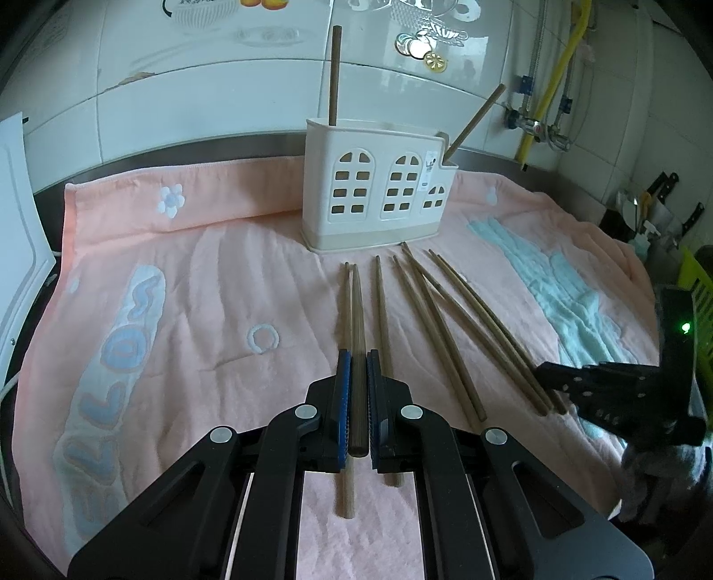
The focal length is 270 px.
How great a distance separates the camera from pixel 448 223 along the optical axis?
0.422 meters

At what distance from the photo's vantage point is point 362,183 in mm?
270

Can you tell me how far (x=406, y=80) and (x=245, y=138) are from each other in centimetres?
25.3

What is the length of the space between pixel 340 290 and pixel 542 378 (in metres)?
0.211

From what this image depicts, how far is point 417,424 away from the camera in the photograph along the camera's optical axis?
0.217 ft

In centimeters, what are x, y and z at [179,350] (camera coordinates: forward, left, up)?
(18.4, 14.5, -4.9)

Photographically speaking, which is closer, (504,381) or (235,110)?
(504,381)

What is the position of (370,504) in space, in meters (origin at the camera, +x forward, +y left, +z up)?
(0.126, -0.007, -0.128)

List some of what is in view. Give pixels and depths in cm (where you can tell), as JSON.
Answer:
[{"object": "yellow pipe", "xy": [553, 85]}, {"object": "green crate", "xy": [700, 290]}, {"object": "cream utensil holder", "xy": [374, 188], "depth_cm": 27.9}, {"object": "pink towel", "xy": [201, 277], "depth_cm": 25.0}]

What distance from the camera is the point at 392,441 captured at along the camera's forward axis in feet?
0.209

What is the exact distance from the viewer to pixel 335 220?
0.953ft

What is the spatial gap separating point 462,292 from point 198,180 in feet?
1.151

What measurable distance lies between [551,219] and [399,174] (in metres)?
0.456

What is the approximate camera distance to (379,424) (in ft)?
0.226

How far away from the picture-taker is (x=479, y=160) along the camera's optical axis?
441 mm

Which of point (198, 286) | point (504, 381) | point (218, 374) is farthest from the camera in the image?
point (198, 286)

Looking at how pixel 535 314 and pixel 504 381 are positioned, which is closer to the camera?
pixel 504 381

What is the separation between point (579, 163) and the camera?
49.1 centimetres
